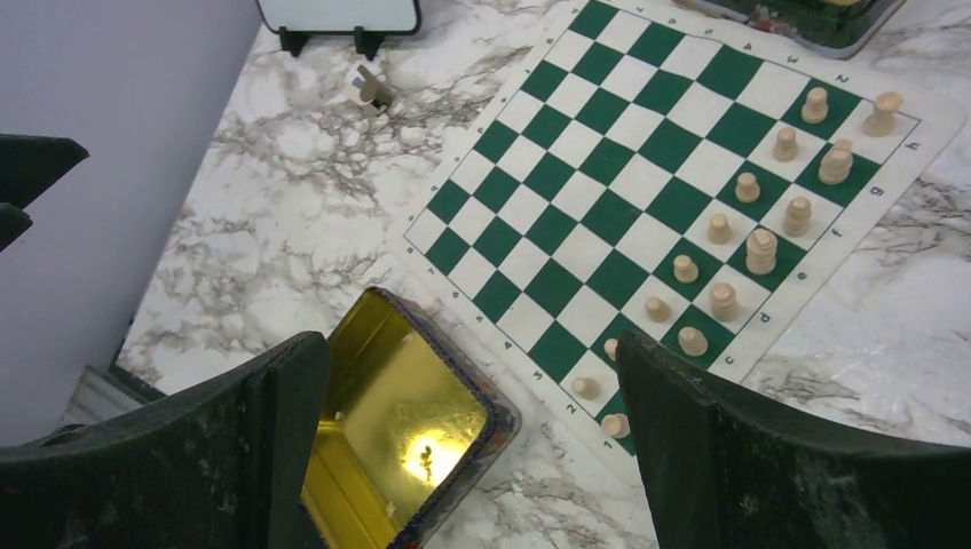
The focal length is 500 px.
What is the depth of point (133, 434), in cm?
7.3
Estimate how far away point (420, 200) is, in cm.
50.6
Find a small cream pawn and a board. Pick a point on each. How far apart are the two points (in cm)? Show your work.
Small cream pawn: at (747, 185), depth ~ 34.1 cm
Board: at (577, 189), depth ~ 42.7 cm
Difference across the image ~ 10.3 cm
Depth difference = 42.7 - 34.1 = 8.6 cm
Total distance = sqrt(difference across the image**2 + depth difference**2) = sqrt(10.3**2 + 8.6**2) = 13.4 cm
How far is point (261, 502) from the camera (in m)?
0.104
